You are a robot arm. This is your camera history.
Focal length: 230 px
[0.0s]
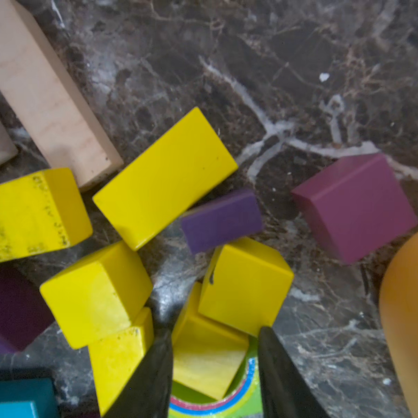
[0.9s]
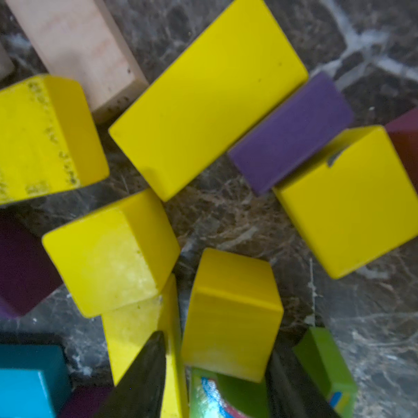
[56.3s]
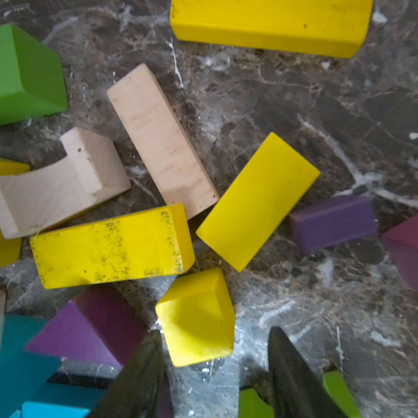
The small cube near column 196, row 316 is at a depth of 11 cm.
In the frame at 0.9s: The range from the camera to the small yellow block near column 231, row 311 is 8 cm.
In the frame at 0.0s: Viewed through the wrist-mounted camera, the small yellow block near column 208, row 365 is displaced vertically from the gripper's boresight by 1 cm down.
